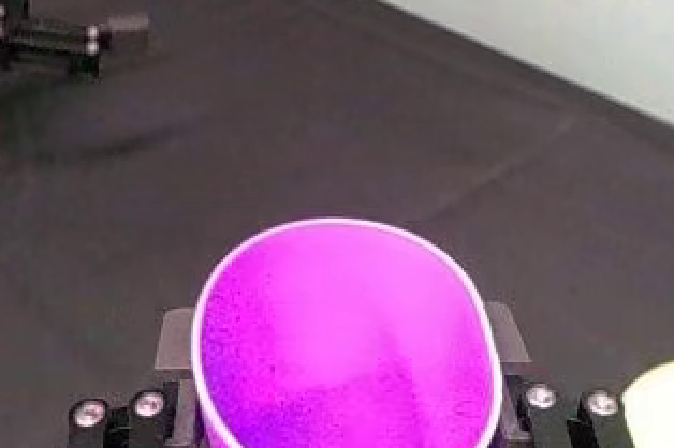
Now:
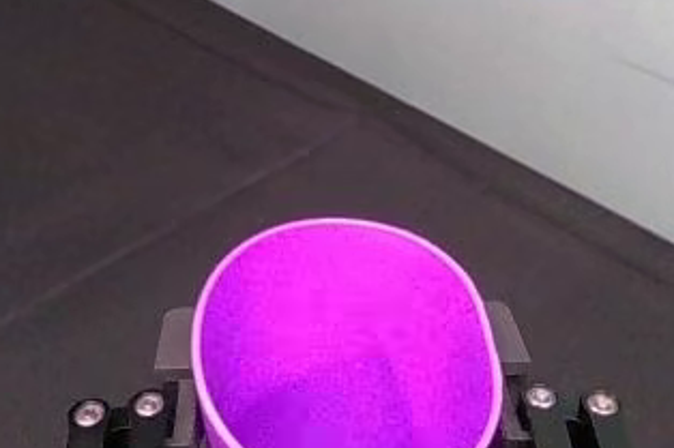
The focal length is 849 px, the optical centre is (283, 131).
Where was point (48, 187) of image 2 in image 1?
[286, 184]
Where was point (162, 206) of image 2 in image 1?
[401, 203]
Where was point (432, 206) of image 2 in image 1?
out of view
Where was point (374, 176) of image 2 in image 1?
[610, 175]
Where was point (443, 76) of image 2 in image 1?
[623, 89]
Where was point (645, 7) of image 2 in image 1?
out of view
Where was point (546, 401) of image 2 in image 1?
on the gripper
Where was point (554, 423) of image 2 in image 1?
on the gripper
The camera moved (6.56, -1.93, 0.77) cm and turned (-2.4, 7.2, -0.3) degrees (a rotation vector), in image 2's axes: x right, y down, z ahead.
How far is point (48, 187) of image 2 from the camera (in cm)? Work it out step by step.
In image 1: (286, 184)
Lens distortion: small
With the camera's turn undone = (286, 184) rotated by (2.4, -7.2, 0.3) degrees = (179, 148)
Disparity in x = 179 - 48 = 131 px
Pixels from centre = 179 - 283 = -104 px
Depth = (focal length × move right - pixels from centre × move ahead) / disparity = (849 × 6.56 - (-104) × 0.77) / 131 = (5569.44 - (-80.08)) / 131 = 5649.52 / 131 = 43.1 cm
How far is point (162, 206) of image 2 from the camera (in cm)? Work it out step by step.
In image 1: (401, 203)
Lens distortion: small
With the camera's turn undone = (401, 203) rotated by (2.4, -7.2, 0.3) degrees = (293, 167)
Disparity in x = 293 - 162 = 131 px
Pixels from centre = 293 - 283 = 10 px
Depth = (focal length × move right - pixels from centre × move ahead) / disparity = (849 × 6.56 - 10 × 0.77) / 131 = (5569.44 - 7.7) / 131 = 5561.74 / 131 = 42.5 cm
